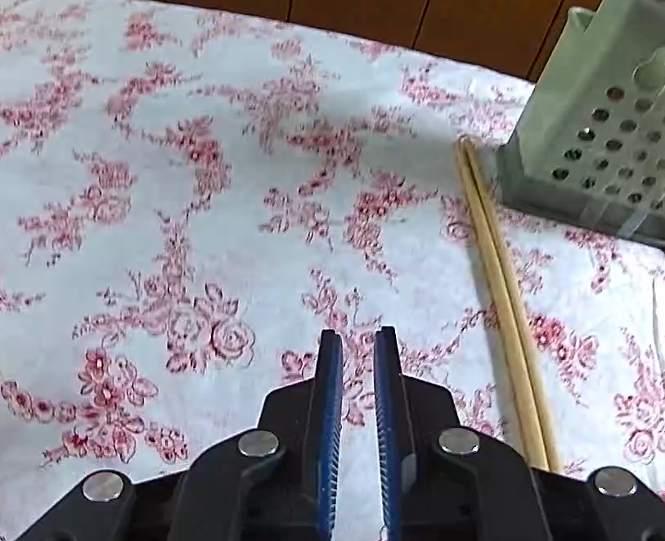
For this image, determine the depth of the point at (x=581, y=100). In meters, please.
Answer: 0.207 meters
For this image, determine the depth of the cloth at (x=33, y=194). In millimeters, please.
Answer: 204 millimeters
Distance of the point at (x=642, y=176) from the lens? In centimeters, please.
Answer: 23.6 centimeters
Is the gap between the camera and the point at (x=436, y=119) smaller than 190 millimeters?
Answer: no
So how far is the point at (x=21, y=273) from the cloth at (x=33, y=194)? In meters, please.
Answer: 0.045 meters
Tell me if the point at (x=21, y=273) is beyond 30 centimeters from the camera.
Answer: no
